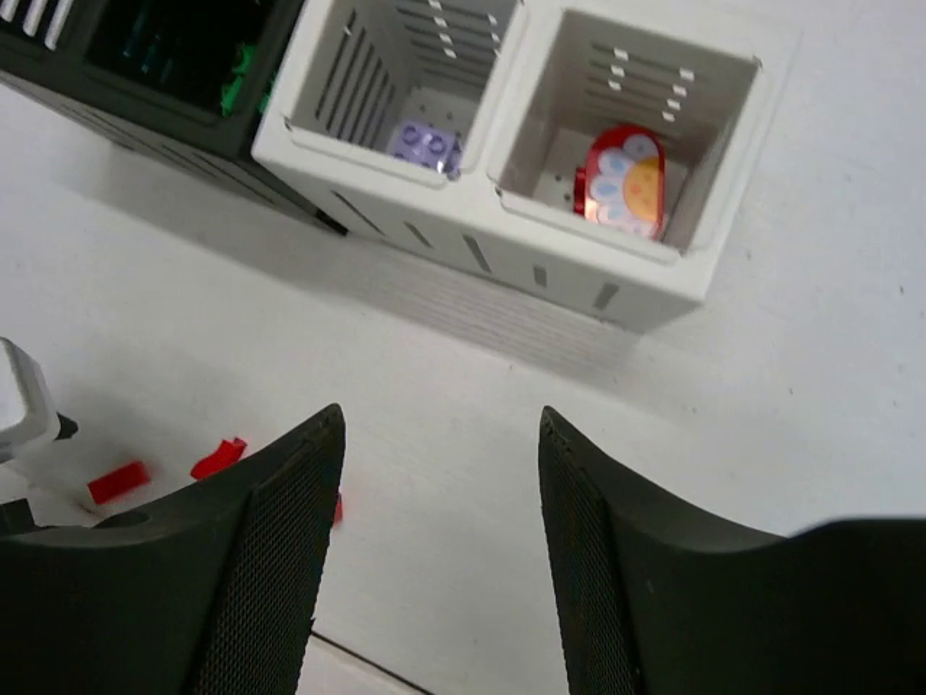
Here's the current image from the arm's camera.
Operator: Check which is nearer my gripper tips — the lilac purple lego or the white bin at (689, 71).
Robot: the white bin
